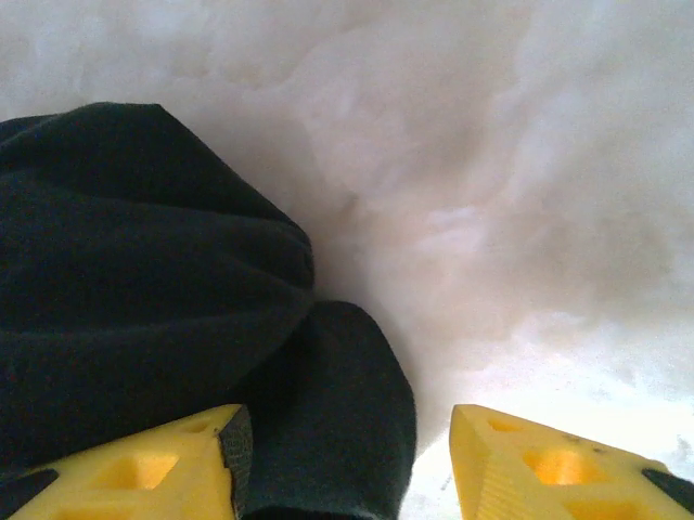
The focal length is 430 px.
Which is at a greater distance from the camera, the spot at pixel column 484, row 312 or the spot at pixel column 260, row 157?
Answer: the spot at pixel column 260, row 157
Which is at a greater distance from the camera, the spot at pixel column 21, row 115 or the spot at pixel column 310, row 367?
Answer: the spot at pixel column 21, row 115
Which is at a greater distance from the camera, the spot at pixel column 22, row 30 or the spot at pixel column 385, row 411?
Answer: the spot at pixel column 22, row 30
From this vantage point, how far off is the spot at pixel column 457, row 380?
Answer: 13.3 cm
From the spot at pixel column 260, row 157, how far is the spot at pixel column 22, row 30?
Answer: 13.4 cm
